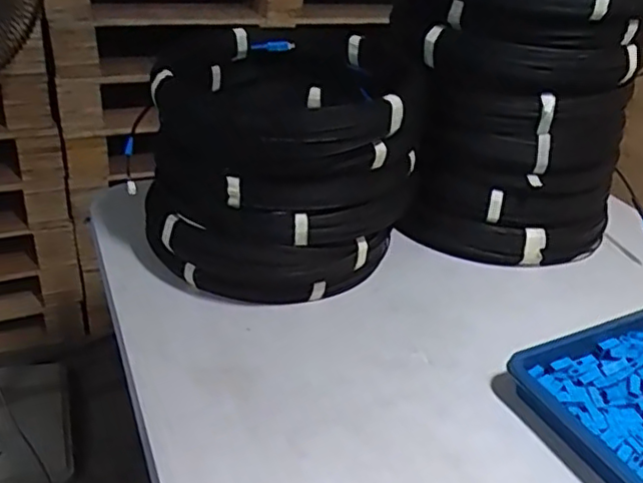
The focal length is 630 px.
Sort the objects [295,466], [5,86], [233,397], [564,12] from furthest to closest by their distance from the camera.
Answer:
[5,86], [564,12], [233,397], [295,466]

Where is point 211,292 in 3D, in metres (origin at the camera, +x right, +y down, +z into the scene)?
(-0.115, 0.053, 0.661)

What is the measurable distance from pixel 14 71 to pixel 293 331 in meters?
0.862

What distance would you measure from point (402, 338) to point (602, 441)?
0.662ft

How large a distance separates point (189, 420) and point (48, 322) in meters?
1.180

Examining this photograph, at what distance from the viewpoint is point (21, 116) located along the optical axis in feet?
4.063

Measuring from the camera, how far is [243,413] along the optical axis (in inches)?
21.01

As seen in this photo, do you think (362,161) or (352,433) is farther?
(362,161)

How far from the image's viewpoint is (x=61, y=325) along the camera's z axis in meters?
1.572

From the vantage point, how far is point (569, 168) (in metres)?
0.721

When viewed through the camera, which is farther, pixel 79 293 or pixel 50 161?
pixel 79 293

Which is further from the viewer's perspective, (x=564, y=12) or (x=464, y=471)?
(x=564, y=12)

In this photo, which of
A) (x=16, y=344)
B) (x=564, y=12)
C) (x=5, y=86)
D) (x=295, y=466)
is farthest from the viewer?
(x=16, y=344)

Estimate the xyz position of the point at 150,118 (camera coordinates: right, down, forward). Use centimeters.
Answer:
(-34.3, -24.6, 126.0)

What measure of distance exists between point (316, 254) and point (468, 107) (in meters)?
0.215

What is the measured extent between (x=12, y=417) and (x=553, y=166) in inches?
45.08

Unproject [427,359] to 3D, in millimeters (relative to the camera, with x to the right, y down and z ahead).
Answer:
(105, 117, 624)

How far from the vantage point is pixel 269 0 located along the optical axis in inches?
52.80

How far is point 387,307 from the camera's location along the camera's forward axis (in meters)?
0.671

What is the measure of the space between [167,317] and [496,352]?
335mm

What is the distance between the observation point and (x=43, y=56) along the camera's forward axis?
1158 mm

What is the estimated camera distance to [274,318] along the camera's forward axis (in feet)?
2.120

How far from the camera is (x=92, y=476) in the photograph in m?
1.371
